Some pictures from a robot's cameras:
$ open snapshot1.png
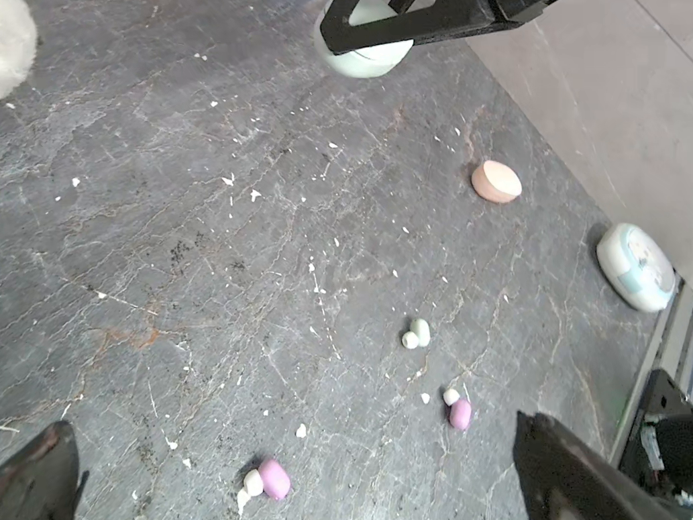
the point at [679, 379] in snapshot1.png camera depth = 595 mm
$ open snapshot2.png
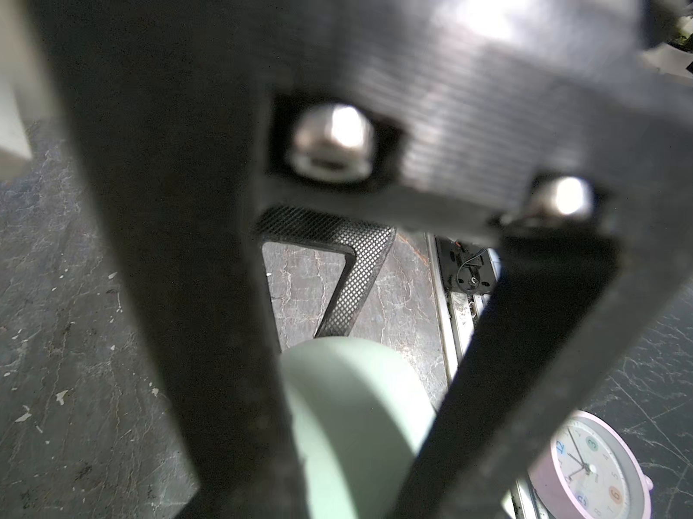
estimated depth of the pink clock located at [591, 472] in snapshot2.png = 260 mm
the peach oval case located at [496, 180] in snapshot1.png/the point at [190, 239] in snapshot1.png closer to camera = The point at [190, 239] in snapshot1.png
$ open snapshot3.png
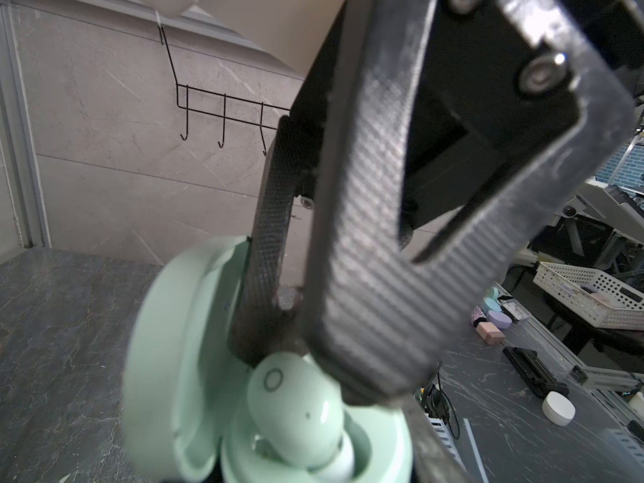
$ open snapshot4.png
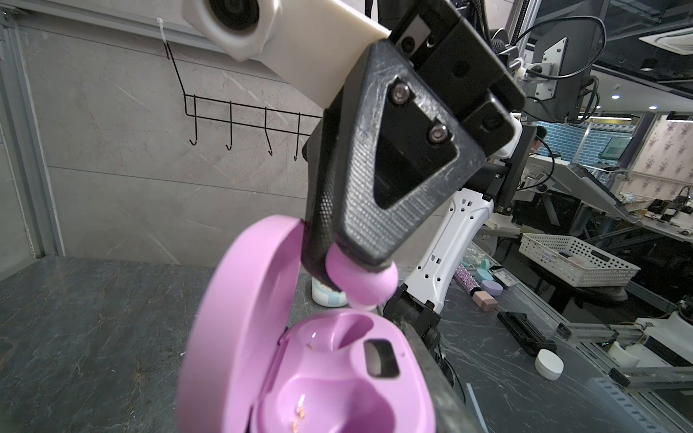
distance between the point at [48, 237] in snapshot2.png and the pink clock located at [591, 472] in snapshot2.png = 582 mm
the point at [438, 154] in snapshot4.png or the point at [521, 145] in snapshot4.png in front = The point at [438, 154] in snapshot4.png
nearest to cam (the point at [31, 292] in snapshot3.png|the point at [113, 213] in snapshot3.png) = The point at [31, 292] in snapshot3.png
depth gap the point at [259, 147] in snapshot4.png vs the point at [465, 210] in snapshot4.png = 180 mm
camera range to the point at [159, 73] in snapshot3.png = 519 mm
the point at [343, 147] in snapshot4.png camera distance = 74 mm
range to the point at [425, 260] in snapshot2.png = 392 mm
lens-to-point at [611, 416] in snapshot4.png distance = 434 mm
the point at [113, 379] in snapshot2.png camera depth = 263 mm
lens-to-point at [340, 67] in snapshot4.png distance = 118 mm
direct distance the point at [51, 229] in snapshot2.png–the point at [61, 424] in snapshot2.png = 208 mm
